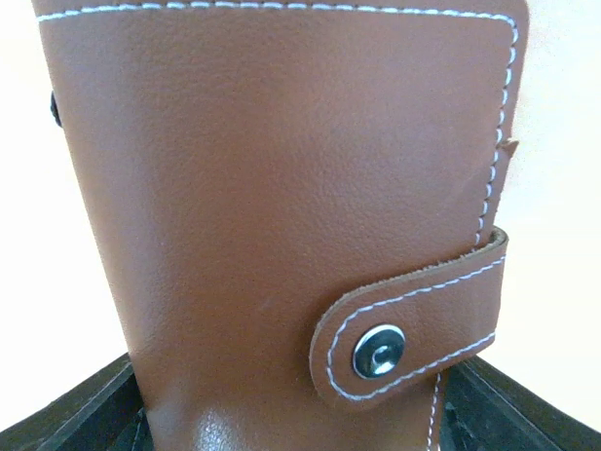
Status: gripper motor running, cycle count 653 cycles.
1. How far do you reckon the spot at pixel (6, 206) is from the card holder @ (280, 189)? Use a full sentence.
In the real scene, the spot at pixel (6, 206) and the card holder @ (280, 189) are separated by 12.5 centimeters, point to point.
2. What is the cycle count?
The cycle count is 653 cycles.
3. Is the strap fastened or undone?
Fastened shut
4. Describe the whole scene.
A brown leather-look holder with pale stitching fills most of the view, with a strap and a round metal snap on its right side. Dark gripper fingers show at the bottom left and bottom right. The background is bright, nearly white and plain.
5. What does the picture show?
A close-up of a brown, stitched wallet-like case with a snap strap, between dark gripper fingers against a pale background.
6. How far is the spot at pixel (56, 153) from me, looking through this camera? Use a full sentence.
The z-distance from the camera to the spot at pixel (56, 153) is 12.4 centimeters.
